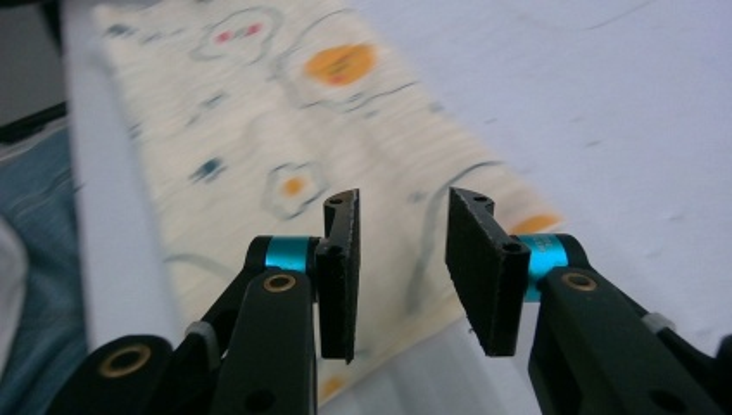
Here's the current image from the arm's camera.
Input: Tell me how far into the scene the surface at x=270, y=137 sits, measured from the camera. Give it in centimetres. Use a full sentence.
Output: The surface at x=270, y=137 has a depth from the camera of 19.6 cm.
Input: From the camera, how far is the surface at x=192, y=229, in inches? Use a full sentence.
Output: From the lens, the surface at x=192, y=229 is about 6.8 in away.
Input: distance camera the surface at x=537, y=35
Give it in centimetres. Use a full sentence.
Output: The surface at x=537, y=35 lies at roughly 20.4 cm from the camera.
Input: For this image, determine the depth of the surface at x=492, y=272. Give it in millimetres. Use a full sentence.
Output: Relative to the camera, the surface at x=492, y=272 sits at a depth of 72 mm.
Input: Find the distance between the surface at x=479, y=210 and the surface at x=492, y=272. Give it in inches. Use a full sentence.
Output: The distance separating the surface at x=479, y=210 and the surface at x=492, y=272 is roughly 0.8 in.
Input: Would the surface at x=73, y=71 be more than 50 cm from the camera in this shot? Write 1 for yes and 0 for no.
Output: 0
